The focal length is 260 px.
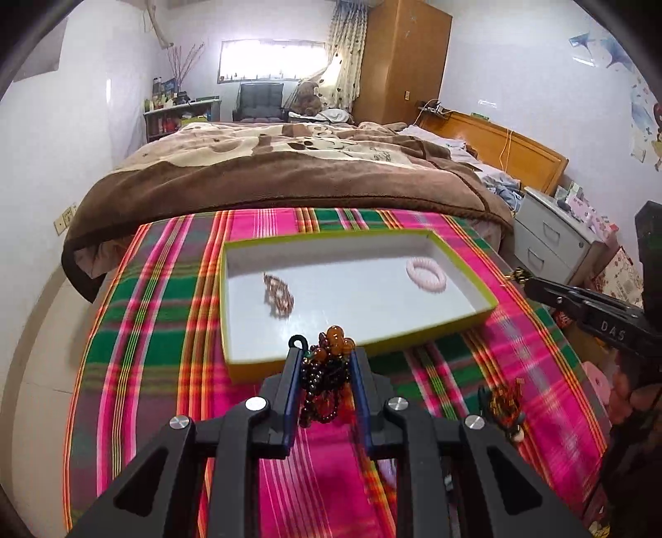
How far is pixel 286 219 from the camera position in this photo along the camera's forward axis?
0.37m

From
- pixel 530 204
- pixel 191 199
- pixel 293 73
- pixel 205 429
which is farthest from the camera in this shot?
pixel 293 73

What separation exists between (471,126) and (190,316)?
6.829ft

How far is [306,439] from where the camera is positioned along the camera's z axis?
0.16 m

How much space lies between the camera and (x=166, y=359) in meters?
0.18

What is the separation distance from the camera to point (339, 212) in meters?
0.41

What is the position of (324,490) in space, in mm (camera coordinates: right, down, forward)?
(-3, 133, 129)

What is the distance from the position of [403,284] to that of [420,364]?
10.5 centimetres

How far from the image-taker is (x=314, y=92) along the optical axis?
79.45 inches

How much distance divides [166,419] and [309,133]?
1.43 m

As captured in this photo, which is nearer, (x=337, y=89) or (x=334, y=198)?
(x=334, y=198)

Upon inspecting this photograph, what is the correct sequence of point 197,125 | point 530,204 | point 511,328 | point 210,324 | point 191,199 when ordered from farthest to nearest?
point 197,125
point 530,204
point 191,199
point 511,328
point 210,324

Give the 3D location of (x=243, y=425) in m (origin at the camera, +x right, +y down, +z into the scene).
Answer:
(-0.024, 0.039, 0.063)

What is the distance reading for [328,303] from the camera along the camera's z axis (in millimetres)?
253

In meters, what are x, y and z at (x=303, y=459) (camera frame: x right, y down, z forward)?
(-0.017, 0.115, 0.145)

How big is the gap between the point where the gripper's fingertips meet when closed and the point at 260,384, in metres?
0.08

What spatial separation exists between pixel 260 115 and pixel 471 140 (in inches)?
76.25

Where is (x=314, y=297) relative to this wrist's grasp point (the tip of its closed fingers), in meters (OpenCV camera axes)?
(-0.013, -0.026, 0.127)

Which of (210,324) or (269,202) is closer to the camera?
(210,324)

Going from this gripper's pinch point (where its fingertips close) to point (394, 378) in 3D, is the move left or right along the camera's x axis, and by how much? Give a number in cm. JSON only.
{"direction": "right", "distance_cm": 5.6}

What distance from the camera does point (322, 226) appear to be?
0.36 m

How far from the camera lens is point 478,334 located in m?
0.25

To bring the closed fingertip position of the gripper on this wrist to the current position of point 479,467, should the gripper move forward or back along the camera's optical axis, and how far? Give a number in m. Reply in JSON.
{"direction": "back", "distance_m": 0.087}

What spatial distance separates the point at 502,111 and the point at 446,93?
72.3 cm

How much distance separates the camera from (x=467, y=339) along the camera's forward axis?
239 millimetres

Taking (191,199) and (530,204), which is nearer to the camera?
(191,199)

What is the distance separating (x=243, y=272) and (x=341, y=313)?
0.12 m
